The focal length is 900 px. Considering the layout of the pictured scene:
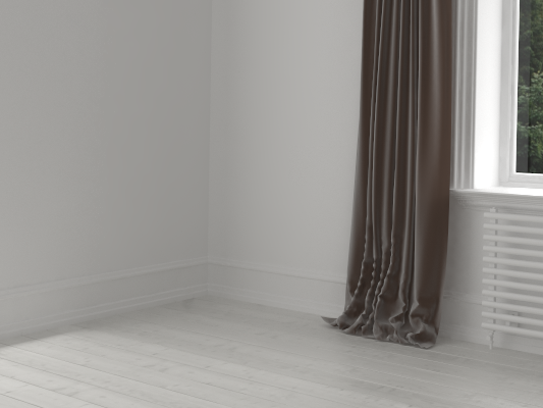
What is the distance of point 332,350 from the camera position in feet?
12.9

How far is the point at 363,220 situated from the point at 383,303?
40cm

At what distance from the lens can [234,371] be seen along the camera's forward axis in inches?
140

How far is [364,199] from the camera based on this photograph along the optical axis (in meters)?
4.30

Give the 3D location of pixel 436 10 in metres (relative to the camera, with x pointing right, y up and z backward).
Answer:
(0.73, 0.86, -3.99)

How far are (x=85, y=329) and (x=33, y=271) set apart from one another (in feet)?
1.18

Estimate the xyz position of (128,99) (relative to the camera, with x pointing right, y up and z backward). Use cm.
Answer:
(-71, 52, -447)

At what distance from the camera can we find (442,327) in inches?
166

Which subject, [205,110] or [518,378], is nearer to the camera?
[518,378]

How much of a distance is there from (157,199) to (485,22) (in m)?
1.85

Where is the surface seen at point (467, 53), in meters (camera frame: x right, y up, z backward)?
(0.88, 0.68, -4.08)

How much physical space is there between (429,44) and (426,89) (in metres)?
0.20

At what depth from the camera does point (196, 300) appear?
488 cm

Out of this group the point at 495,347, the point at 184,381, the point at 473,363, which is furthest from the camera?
the point at 495,347

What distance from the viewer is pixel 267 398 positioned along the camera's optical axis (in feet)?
10.6

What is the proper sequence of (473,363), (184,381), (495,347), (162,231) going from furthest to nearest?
(162,231), (495,347), (473,363), (184,381)

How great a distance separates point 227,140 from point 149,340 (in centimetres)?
135

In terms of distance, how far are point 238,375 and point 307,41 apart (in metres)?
1.85

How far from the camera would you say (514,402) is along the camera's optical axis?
3274mm

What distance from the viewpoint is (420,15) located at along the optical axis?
159 inches

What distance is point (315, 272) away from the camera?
15.2 ft

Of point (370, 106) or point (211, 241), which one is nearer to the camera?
point (370, 106)

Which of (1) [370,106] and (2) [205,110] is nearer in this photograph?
(1) [370,106]
